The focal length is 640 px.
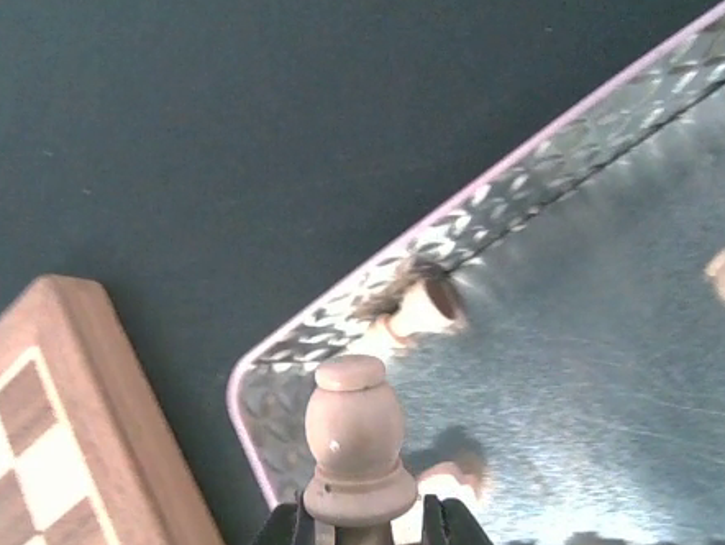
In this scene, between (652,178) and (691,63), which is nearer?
(691,63)

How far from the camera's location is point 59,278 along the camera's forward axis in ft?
0.815

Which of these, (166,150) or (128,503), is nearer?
(128,503)

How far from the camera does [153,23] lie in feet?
0.891

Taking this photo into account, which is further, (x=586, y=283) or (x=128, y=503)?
(x=128, y=503)

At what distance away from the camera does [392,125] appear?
0.215 metres

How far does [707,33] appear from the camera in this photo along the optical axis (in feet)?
0.444

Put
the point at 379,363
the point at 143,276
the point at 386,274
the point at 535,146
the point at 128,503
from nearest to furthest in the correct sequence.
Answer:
the point at 379,363 < the point at 535,146 < the point at 386,274 < the point at 128,503 < the point at 143,276

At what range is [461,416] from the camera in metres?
0.189

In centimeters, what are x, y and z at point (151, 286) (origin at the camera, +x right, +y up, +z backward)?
(-8.4, -0.6, -25.3)

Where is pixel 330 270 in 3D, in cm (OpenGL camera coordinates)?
(-1.1, 0.1, -21.8)

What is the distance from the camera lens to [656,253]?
0.564 ft

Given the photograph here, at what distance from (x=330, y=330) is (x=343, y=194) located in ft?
0.178

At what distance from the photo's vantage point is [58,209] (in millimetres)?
284

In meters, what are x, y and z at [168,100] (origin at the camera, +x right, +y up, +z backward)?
(-0.079, 0.069, -0.262)

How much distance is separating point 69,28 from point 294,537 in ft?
0.957

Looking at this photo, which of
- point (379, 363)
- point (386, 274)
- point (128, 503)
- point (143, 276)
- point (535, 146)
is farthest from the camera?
point (143, 276)

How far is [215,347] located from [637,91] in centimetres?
16.1

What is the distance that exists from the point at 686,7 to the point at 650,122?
0.039 meters

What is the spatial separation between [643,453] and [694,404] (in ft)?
0.059

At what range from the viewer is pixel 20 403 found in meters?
0.244

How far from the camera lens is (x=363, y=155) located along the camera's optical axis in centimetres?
21.9

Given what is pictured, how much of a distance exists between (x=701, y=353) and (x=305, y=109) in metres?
0.149
